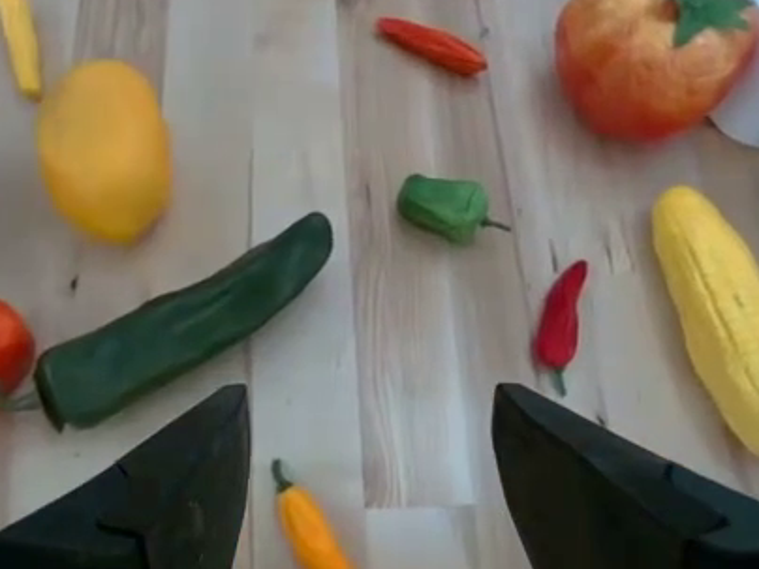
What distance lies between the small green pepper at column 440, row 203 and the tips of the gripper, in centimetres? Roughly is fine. 17 centimetres
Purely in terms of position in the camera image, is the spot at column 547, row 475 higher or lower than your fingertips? Lower
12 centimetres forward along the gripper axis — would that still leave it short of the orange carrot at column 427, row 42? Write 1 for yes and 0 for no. 1
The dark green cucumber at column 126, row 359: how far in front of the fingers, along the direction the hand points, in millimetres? 106 millimetres
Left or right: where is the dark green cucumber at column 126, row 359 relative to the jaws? Left
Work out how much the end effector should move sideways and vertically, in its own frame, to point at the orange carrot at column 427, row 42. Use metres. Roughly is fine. Right: 0.04 metres / up: 0.07 metres
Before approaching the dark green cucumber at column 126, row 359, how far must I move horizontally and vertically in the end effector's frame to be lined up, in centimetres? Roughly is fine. Left: 8 centimetres / down: 4 centimetres
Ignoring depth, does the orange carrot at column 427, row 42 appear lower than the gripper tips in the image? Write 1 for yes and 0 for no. 0
